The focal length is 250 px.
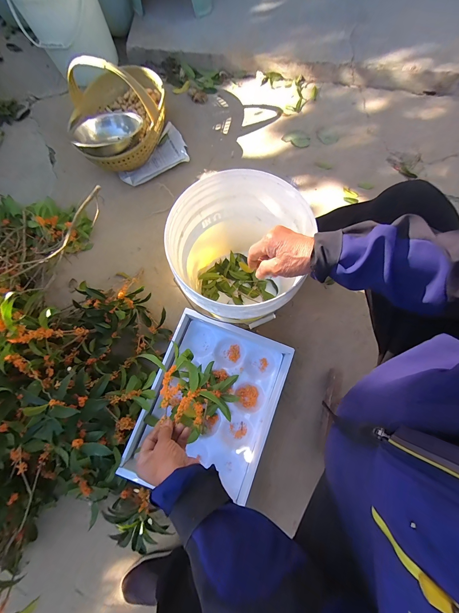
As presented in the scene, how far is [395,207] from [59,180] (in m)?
1.230

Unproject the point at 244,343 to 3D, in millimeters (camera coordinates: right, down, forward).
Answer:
(47, 118, 807)

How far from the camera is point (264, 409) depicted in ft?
2.417

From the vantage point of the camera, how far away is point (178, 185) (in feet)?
3.299

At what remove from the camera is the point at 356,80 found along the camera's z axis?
1.170 metres

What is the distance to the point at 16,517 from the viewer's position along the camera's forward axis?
0.616 m

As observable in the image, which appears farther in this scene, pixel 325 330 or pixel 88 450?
pixel 325 330

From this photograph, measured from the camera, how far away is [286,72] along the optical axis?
3.831 feet

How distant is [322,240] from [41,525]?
1.047 meters

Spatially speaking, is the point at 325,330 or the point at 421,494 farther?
the point at 325,330

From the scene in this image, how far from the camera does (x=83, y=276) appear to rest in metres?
0.928

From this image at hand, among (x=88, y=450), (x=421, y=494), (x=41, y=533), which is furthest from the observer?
(x=41, y=533)

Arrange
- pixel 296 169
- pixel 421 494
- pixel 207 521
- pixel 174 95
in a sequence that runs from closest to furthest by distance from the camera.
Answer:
pixel 421 494 < pixel 207 521 < pixel 296 169 < pixel 174 95

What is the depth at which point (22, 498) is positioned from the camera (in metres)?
0.572

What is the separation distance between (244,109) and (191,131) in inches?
9.95

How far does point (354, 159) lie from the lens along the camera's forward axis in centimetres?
103.1

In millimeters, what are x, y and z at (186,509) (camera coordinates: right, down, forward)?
(-52, 248, 310)

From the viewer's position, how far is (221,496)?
33.8 centimetres

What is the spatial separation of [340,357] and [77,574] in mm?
957

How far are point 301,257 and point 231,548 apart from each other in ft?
1.203

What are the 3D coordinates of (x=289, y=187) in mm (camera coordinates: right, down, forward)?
(128, -255, 544)

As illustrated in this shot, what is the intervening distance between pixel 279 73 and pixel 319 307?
1.134 meters

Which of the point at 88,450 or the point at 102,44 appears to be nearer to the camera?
the point at 88,450
